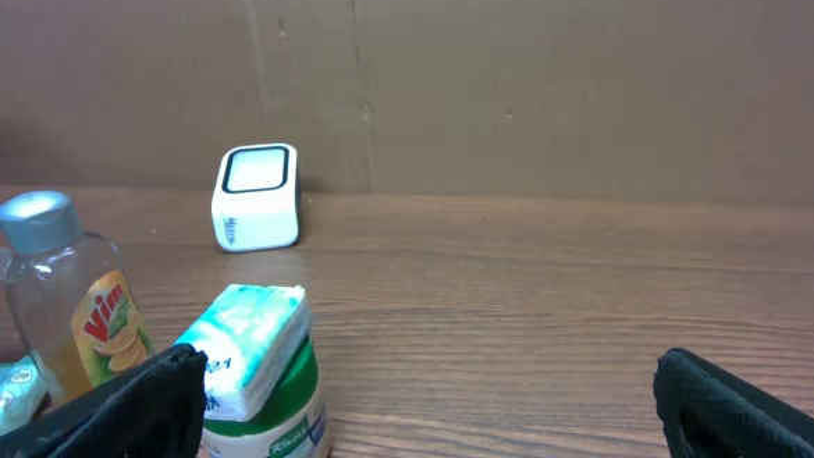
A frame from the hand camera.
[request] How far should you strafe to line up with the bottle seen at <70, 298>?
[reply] 209 millimetres to the left
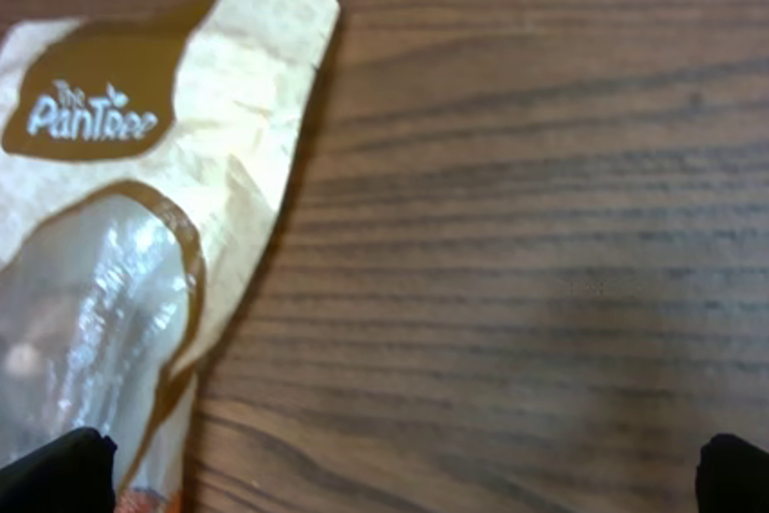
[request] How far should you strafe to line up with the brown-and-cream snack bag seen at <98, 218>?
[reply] 97 millimetres to the left
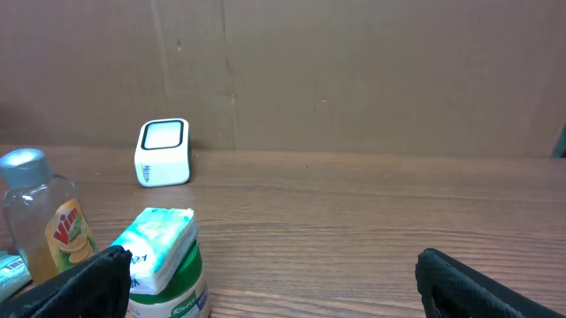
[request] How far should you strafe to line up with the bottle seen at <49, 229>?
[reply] 207 millimetres to the left
